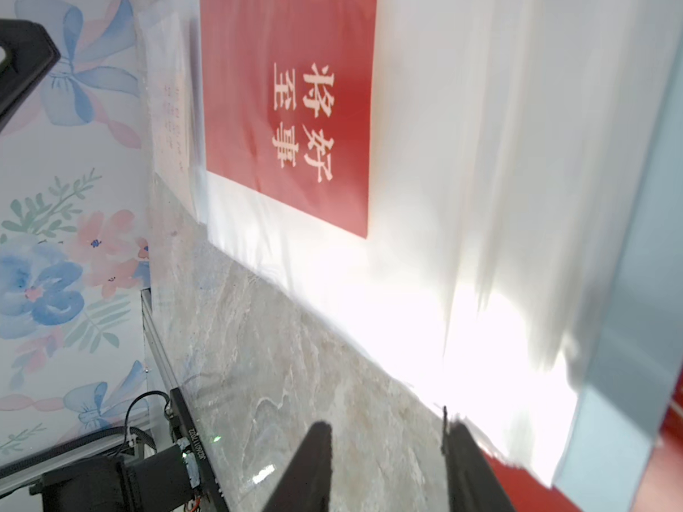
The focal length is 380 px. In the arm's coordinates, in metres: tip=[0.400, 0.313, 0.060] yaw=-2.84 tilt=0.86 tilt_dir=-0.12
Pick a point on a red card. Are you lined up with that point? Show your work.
Red card: pixel (285, 19)
Spot straight below the gripper: (483, 386)
Gap right in the picture ≈ -0.094 m
Gap up in the picture ≈ 0.120 m
Picture right, in the arm's axes = (cos(yaw), sin(yaw)) = (cos(-2.84), sin(-2.84)) = (-0.955, -0.297)
Picture up, in the arm's axes = (-sin(yaw), cos(yaw)) = (0.297, -0.955)
Move = gap right · picture right + gap up · picture up = -0.094 · (-0.955, -0.297) + 0.120 · (0.297, -0.955) = (0.125, -0.087) m
Goal = tip + move = (0.400, 0.313) + (0.125, -0.087) = (0.525, 0.226) m
Length of the move = √(0.125² + (-0.087)²) = 0.152 m
Lined up (within 0.02 m)? 0.152 ≥ 0.02, so no
